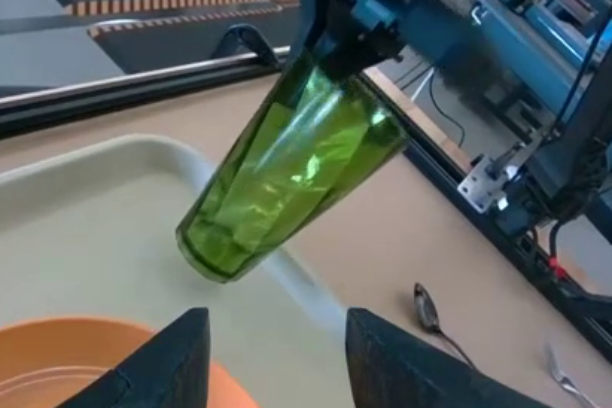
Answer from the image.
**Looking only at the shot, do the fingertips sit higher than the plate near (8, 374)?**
Yes.

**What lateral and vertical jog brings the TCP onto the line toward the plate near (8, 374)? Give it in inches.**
Left: 5.5 inches, down: 4.2 inches.

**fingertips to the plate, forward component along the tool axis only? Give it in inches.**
5.2 inches.

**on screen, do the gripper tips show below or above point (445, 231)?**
Below.

